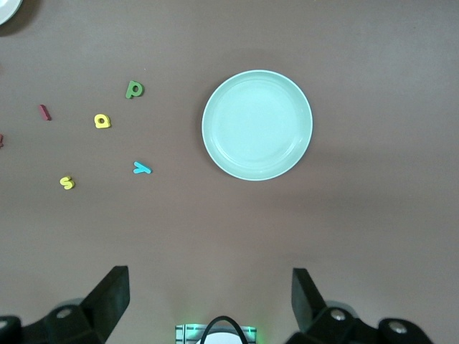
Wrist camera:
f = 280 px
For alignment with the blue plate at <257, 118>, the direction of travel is right.
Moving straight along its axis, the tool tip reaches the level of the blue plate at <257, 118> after 36 cm.
